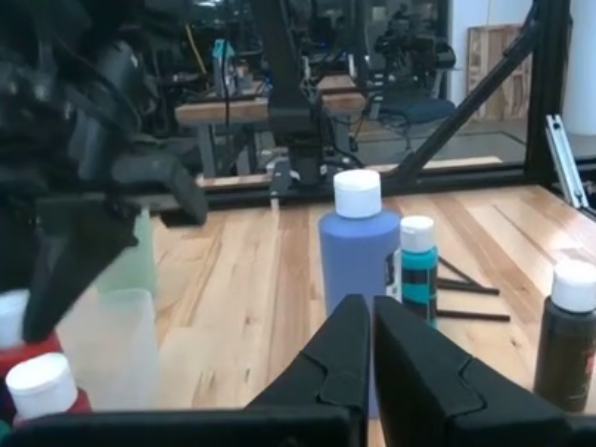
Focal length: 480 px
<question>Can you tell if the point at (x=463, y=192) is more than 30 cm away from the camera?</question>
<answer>Yes.</answer>
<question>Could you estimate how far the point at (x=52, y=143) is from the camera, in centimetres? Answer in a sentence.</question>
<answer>Looking through the camera, the point at (x=52, y=143) is about 27 cm away.</answer>
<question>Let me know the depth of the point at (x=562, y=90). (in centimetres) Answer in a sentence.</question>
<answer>The depth of the point at (x=562, y=90) is 67 cm.</answer>
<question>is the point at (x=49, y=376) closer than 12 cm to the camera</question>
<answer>No.</answer>
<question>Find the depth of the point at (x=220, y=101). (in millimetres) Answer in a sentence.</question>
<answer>The point at (x=220, y=101) has a depth from the camera of 2060 mm.</answer>
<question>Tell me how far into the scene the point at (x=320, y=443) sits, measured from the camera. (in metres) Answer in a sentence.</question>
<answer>The point at (x=320, y=443) has a depth from the camera of 0.03 m.</answer>
